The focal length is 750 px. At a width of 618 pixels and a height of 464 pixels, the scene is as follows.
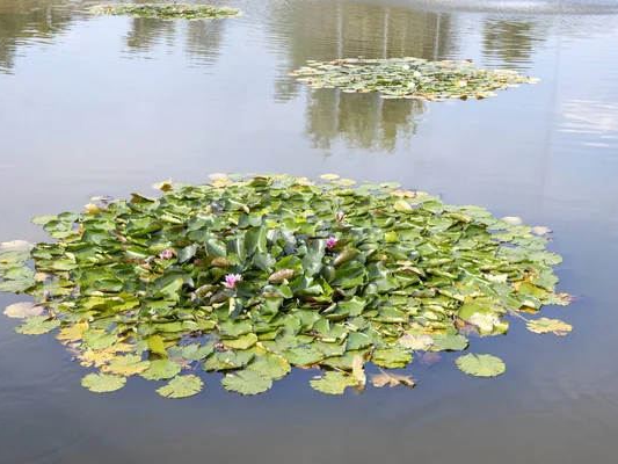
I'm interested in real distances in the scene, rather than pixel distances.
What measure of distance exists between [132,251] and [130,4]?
17468 millimetres

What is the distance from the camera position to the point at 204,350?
10.8 feet

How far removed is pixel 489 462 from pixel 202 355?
1.29 metres

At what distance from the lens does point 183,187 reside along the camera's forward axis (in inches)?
207

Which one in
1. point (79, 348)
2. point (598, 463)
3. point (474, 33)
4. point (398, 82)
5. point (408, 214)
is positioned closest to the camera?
point (598, 463)

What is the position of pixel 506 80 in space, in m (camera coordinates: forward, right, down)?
(9.82, 2.59, -1.99)

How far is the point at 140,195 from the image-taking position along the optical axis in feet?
16.7

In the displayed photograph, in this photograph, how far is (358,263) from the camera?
12.5 feet

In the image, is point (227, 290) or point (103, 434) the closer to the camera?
point (103, 434)

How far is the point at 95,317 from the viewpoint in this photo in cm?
354

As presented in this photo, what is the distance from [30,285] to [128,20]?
44.1ft

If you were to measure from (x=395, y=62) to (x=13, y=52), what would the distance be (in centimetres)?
566

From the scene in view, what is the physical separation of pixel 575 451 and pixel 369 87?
682 cm

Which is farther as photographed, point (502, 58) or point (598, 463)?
point (502, 58)

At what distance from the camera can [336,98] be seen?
846cm

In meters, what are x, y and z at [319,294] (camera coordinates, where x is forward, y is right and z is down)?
(3.64, 0.05, 0.30)

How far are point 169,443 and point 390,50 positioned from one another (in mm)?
10967

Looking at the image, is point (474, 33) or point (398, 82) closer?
point (398, 82)

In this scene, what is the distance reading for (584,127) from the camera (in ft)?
24.0

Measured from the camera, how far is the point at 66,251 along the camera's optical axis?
4138 mm

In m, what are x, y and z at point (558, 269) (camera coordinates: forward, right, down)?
(4.22, 1.41, 0.21)

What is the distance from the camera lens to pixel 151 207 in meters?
4.90

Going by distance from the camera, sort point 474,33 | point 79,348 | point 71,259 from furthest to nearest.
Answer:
point 474,33 > point 71,259 > point 79,348
